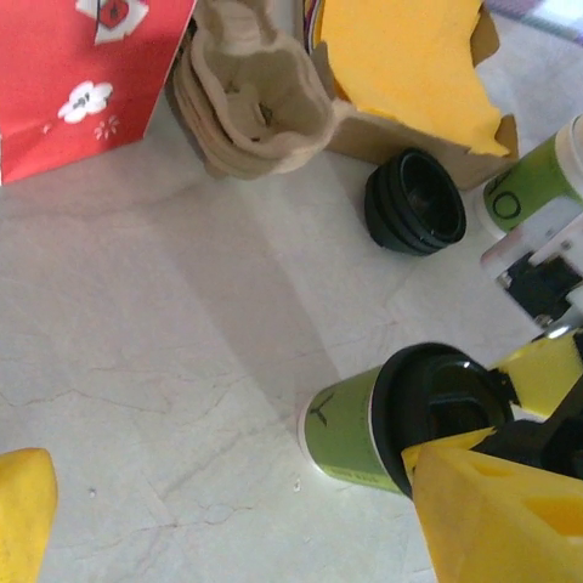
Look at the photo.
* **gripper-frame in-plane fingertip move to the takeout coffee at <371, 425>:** 72 millimetres to the right and 96 millimetres down
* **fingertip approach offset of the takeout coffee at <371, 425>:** 122 millimetres
